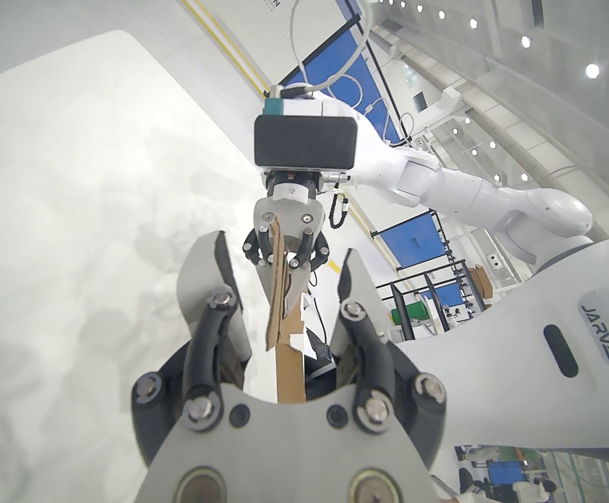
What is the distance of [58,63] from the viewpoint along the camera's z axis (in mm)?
260

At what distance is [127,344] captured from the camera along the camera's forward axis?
0.233 m

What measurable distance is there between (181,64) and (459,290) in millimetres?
3798

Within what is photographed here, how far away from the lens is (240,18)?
2.034 meters

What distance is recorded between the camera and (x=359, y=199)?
359.4 cm

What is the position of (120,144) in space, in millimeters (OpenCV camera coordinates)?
(-238, -154, 305)

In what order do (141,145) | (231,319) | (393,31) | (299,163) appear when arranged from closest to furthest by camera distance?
(231,319) → (299,163) → (141,145) → (393,31)

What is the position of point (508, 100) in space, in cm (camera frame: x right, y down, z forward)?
(367.1, -261.3, 350.5)

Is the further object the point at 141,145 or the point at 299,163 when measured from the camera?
the point at 141,145

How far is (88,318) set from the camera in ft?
0.699

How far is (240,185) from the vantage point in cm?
51.4

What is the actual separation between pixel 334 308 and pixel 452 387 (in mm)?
1613

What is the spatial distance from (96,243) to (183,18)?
2583 millimetres

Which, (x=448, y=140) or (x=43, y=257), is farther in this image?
(x=448, y=140)

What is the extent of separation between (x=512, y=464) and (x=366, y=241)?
13.661 ft

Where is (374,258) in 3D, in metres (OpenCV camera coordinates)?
(1.309, 0.053, 3.589)

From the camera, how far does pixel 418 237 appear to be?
3.813m

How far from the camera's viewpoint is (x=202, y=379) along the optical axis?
2.47 inches

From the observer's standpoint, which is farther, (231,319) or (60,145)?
(60,145)

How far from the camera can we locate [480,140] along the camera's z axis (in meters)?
4.250

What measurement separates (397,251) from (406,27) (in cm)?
526.5

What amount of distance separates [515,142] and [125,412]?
550.5 centimetres

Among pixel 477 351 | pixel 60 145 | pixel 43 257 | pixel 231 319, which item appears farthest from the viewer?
pixel 477 351
